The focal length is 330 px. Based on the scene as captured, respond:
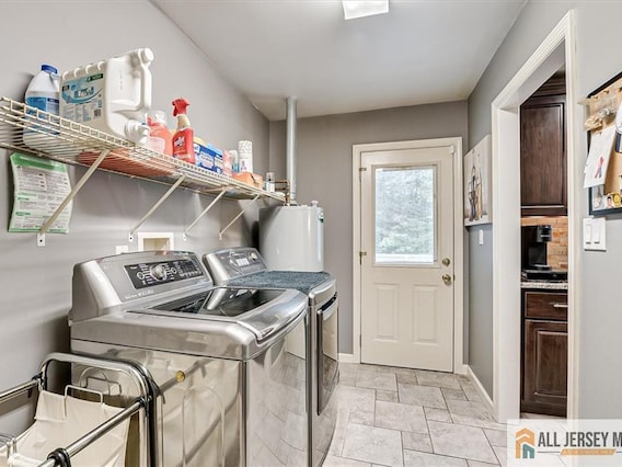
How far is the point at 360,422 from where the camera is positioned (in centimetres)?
221

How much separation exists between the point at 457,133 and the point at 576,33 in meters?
1.79

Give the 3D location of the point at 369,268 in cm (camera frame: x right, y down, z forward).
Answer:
(56, 33, 327)

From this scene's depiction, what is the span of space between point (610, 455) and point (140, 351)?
155 cm

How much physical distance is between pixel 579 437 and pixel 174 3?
2617mm

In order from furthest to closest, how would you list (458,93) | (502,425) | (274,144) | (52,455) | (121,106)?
(274,144), (458,93), (502,425), (121,106), (52,455)

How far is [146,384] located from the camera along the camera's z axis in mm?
950

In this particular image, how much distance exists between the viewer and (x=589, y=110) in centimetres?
123

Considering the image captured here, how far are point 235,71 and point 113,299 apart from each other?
195 centimetres

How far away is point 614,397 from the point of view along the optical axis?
1111 millimetres

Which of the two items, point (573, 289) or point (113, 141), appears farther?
point (573, 289)

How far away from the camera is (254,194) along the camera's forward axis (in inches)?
85.5

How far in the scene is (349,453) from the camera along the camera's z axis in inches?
74.6

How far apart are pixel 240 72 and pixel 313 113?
3.30ft

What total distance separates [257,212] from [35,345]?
2061 mm

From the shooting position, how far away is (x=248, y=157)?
7.12 ft

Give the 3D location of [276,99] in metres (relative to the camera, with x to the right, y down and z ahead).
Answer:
(-0.31, -1.19, 2.95)

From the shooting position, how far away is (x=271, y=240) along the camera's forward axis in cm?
265

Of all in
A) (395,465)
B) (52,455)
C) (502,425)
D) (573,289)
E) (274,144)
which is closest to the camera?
(52,455)

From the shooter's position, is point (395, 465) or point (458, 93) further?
point (458, 93)

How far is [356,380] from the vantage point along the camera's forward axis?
2.87 meters

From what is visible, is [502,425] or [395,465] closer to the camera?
[395,465]

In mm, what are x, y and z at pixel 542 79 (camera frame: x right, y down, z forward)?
(1218, -812, 1819)
